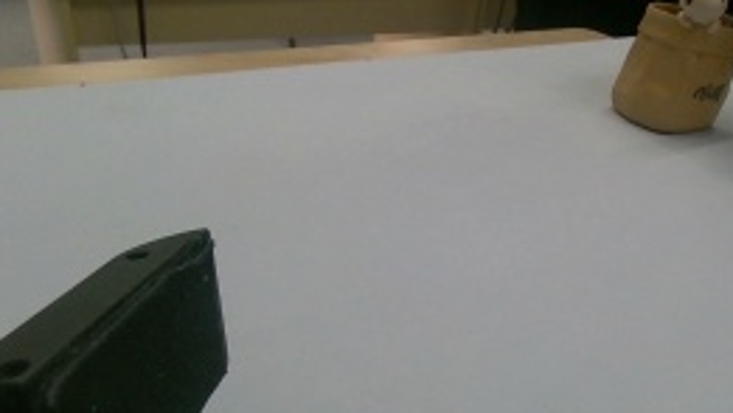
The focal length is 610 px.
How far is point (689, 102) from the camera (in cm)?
42.7
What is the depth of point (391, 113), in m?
0.398
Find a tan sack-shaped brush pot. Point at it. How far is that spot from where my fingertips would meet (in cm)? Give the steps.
Where the fingertips would meet: at (514, 255), depth ≈ 11.2 cm
Tan sack-shaped brush pot: at (681, 57), depth ≈ 41.3 cm
Forward = object depth − fingertip depth = 41.3 − 11.2 = 30.1 cm
Right of the fingertips ≈ 14.0 cm
Down from the fingertips ≈ -12.9 cm
Straight-line distance = √(forward² + right² + down²) = √(30.1² + 14.0² + (-12.9)²) = 35.6 cm
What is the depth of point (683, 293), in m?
0.273
